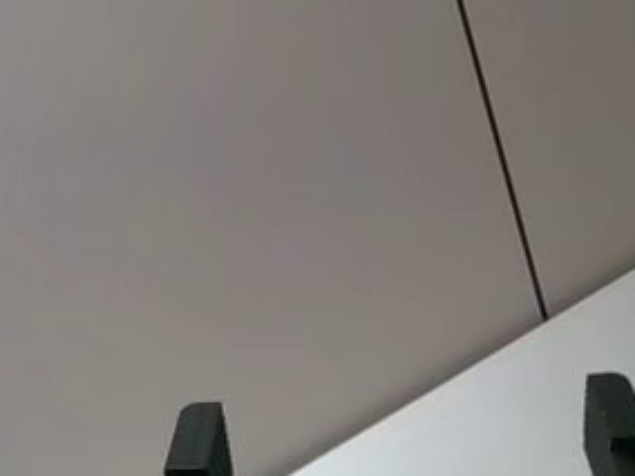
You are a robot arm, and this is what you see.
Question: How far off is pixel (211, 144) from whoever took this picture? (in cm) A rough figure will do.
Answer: 48

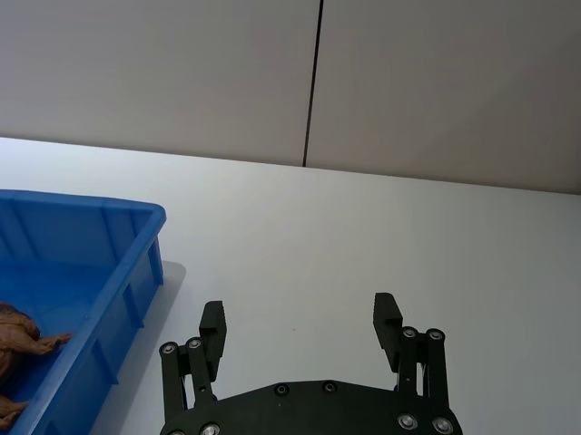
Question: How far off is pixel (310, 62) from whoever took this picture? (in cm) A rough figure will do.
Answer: 45

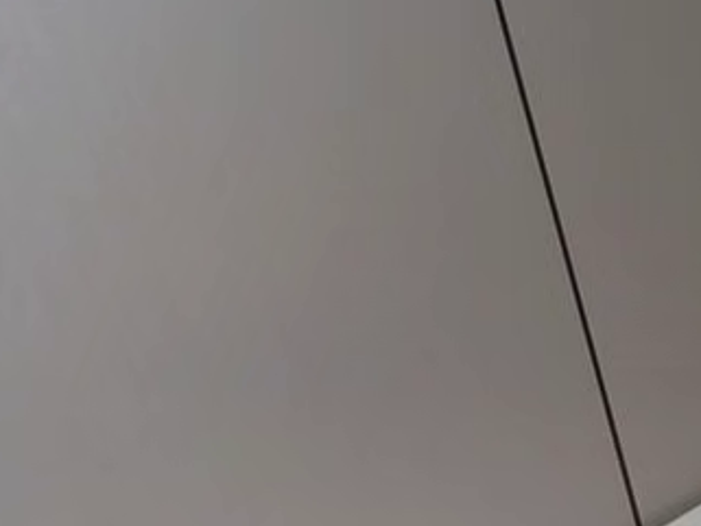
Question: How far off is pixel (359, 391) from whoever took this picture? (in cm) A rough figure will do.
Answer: 49

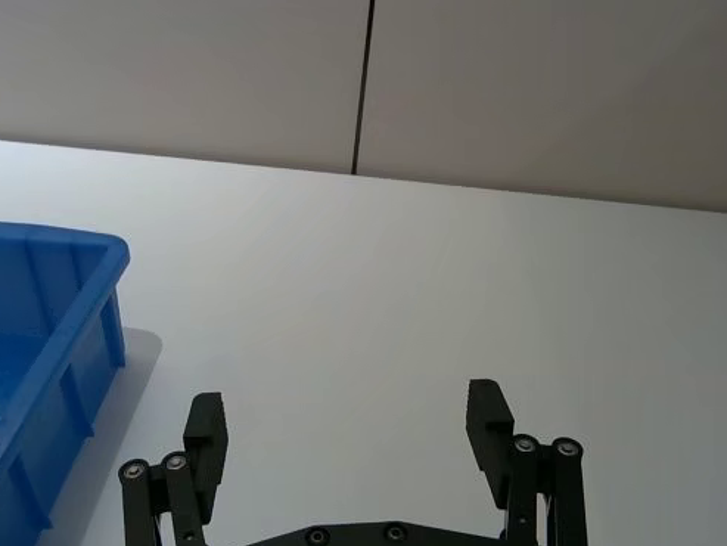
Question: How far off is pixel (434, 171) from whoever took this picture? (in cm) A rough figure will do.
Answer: 53

